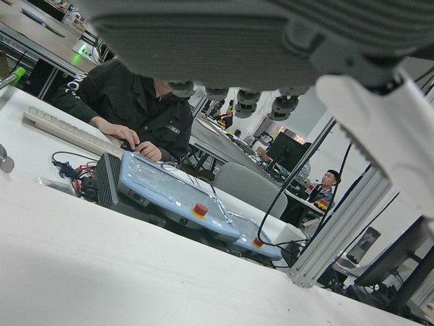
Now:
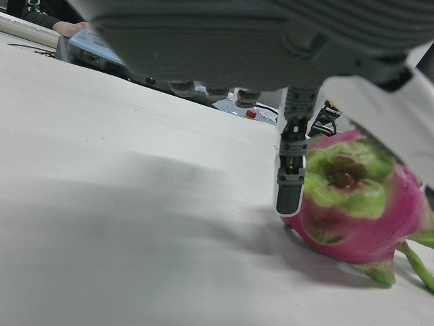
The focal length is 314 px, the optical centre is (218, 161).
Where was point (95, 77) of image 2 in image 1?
[146, 232]
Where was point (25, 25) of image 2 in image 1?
[69, 126]
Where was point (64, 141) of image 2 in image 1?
out of view
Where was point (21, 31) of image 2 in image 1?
[66, 134]
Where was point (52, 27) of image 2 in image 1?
[88, 121]
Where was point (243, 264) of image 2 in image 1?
out of view
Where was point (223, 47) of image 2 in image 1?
on the gripper
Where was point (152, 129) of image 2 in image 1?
[198, 312]
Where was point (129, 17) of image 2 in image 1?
on the gripper
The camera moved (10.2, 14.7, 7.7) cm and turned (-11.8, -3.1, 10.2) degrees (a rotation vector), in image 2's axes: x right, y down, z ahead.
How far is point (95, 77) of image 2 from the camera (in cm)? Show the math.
Same point in image 1: (146, 232)
Lens distortion: small
Corrected for the turn = (146, 232) rotated by (11.8, 3.1, -10.2) degrees = (173, 176)
Shift in y = 176 - 77 = 99 px
Pixels from centre = 176 - 161 = 15 px
Depth = (focal length · move down - pixels from centre · move ahead) / shift = (314 · 14.7 - 15 · 7.7) / 99 = (4615.8 - 115.5) / 99 = 4500.3 / 99 = 45.5 cm
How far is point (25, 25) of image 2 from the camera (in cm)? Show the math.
Same point in image 1: (69, 126)
Lens distortion: small
Corrected for the turn = (69, 126) rotated by (11.8, 3.1, -10.2) degrees = (75, 87)
Shift in y = 87 - 25 = 62 px
Pixels from centre = 87 - 161 = -74 px
Depth = (focal length · move down - pixels from centre · move ahead) / shift = (314 · 14.7 - (-74) · 7.7) / 62 = (4615.8 - (-569.8)) / 62 = 5185.6 / 62 = 83.6 cm
